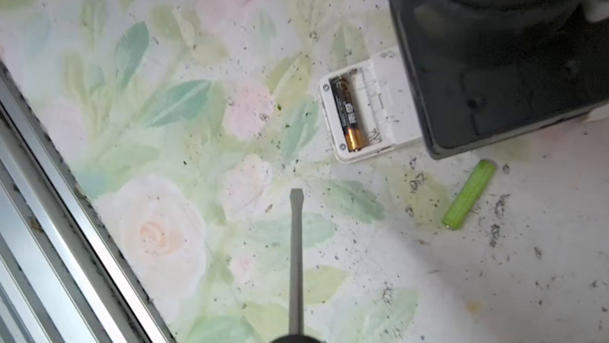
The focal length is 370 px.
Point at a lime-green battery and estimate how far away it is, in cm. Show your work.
Pixel: (485, 170)
Opposite edges: (448, 227), (490, 160)
Span in the image = sqrt((490 - 448)**2 + (227 - 160)**2) = 79 px
Physical span ~ 4.5 cm
Depth = focal length * physical span / span in the image = 370 * 4.5 / 79 = 21.1 cm
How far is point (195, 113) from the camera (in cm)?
25.5
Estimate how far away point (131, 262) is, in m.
0.256
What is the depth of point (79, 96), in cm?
26.8
